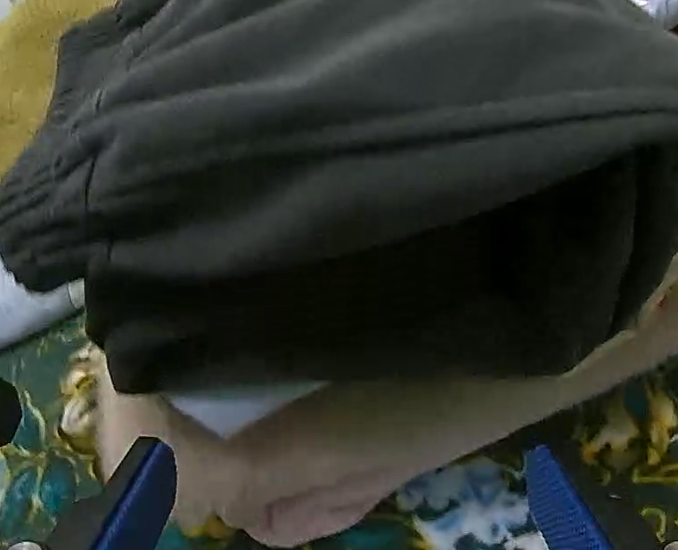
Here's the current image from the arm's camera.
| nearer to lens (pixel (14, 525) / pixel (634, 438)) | pixel (634, 438) |
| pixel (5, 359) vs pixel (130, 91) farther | pixel (5, 359) |
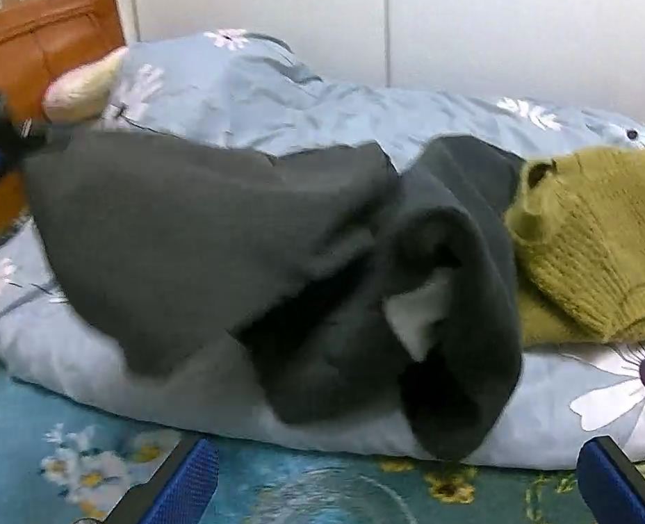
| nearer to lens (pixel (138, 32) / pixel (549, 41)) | pixel (549, 41) |
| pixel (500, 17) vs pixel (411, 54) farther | pixel (411, 54) |
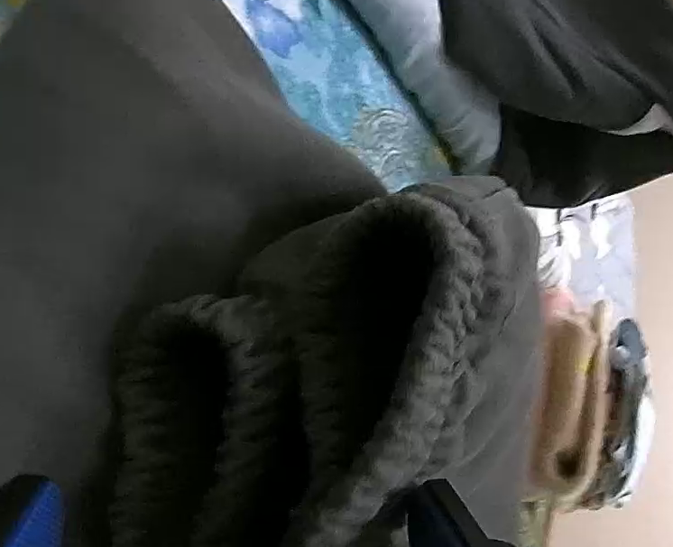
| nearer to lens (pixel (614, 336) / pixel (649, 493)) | pixel (614, 336) |
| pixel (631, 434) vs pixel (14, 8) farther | pixel (631, 434) |
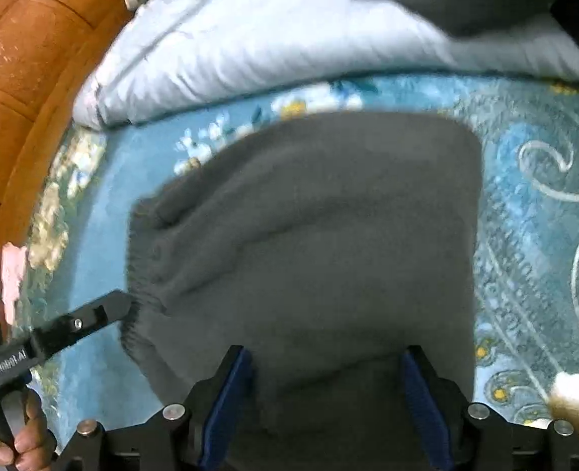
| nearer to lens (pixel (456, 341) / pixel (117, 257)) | pixel (456, 341) |
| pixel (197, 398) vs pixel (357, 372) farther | pixel (357, 372) |
